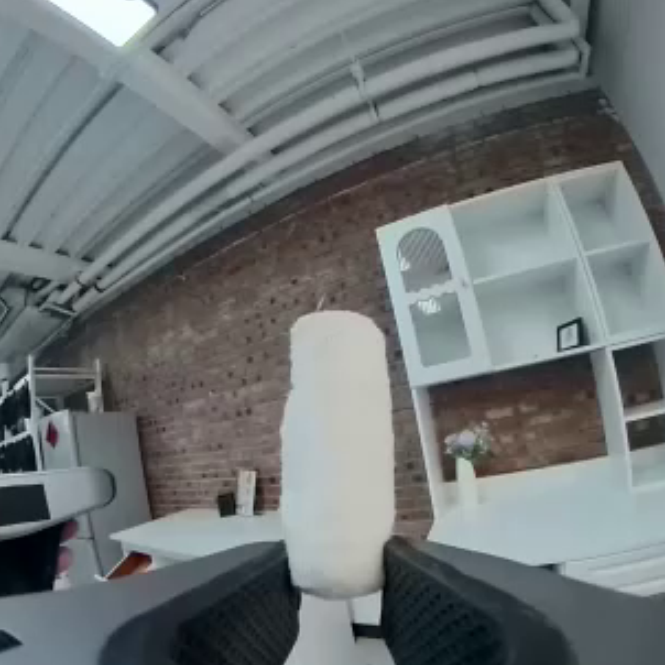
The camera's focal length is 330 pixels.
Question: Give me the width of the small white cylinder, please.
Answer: roughly 0.036 m

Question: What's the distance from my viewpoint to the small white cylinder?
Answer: I'd estimate 0.101 m.

